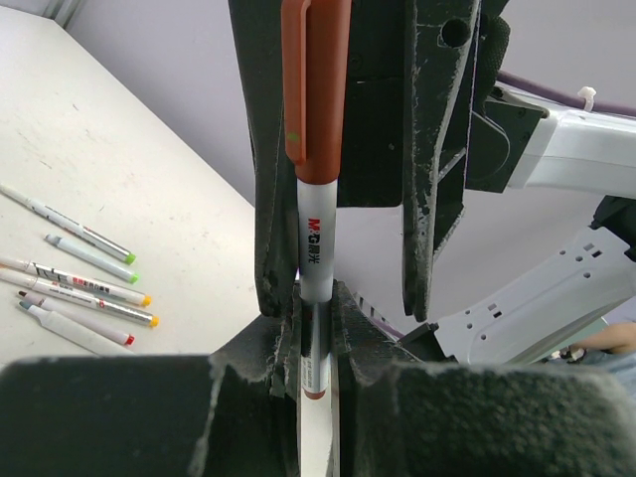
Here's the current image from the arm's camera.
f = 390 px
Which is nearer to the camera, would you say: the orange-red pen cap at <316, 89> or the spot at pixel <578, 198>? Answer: That would be the orange-red pen cap at <316, 89>.
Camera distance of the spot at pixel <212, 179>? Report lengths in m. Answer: The spot at pixel <212, 179> sits about 0.644m away.
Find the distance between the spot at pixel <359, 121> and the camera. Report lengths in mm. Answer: About 148mm.
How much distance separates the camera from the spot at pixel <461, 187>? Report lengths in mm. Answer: It's 149mm away.
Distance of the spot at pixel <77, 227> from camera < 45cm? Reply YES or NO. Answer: YES
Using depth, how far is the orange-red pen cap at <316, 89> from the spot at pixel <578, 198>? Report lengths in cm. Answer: It's about 68.0cm.
